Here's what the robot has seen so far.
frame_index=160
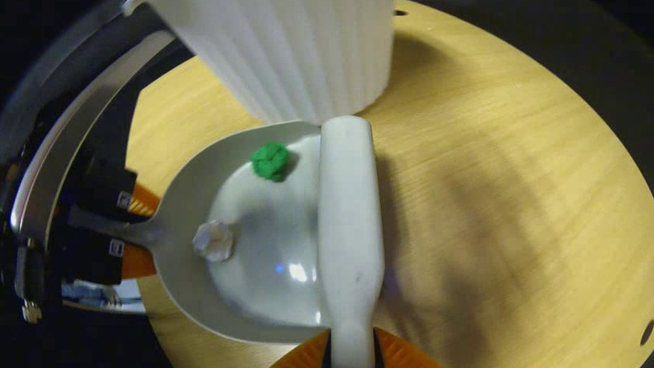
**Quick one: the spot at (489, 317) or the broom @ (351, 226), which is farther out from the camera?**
spot at (489, 317)

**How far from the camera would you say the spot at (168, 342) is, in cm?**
21.3

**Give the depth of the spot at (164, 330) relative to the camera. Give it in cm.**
22.2

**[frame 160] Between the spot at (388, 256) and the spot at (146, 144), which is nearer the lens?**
spot at (388, 256)

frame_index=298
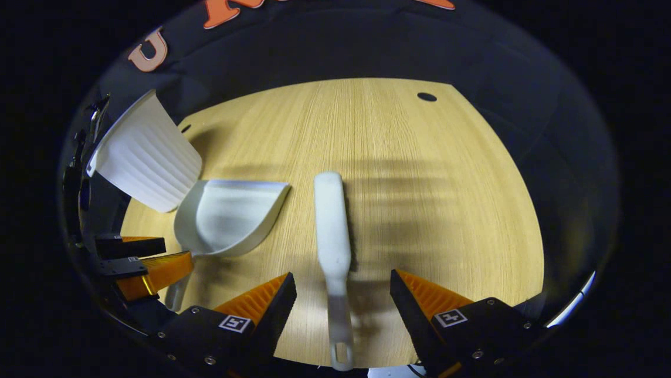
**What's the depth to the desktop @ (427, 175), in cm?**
24.6

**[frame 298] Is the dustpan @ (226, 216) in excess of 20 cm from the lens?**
Yep

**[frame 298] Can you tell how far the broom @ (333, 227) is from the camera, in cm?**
18.2

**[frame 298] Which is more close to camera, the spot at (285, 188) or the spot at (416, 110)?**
spot at (285, 188)

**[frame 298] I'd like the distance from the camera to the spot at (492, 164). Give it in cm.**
24.2

